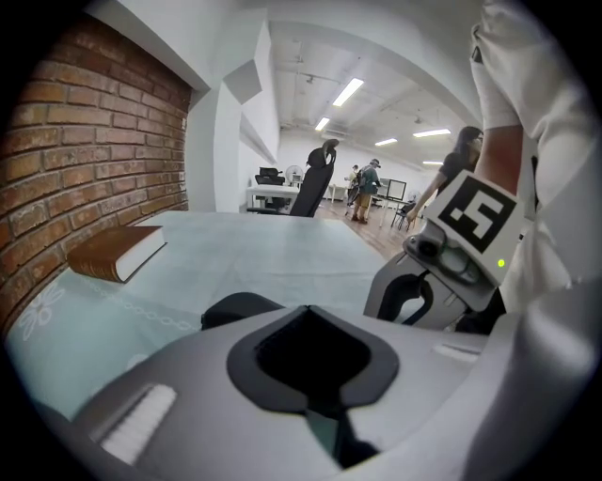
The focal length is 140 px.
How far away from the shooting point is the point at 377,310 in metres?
0.128

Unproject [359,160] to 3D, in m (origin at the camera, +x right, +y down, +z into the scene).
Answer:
(2.192, -3.047, 4.892)

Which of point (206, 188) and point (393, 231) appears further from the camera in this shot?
point (393, 231)

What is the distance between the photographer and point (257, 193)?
149.2 cm

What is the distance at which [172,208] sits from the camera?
1.951 feet

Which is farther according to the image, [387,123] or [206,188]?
[387,123]

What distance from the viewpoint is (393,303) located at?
132mm

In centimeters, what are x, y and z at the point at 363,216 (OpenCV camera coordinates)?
(155.3, -56.2, 347.4)

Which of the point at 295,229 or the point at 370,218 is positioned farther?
the point at 370,218

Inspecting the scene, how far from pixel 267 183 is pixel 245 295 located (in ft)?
8.058

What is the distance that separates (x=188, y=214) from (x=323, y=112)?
5003mm

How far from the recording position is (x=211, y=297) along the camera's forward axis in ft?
0.562

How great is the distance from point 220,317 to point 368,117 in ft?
17.441

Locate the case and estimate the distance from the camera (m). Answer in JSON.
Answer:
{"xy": [237, 307], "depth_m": 0.114}

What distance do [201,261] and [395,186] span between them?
377.3 centimetres

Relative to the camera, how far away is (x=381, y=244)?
233.3 centimetres

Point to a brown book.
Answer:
(117, 251)

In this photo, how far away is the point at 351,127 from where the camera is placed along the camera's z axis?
416.5cm

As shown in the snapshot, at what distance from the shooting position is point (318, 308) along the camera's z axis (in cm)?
9.9
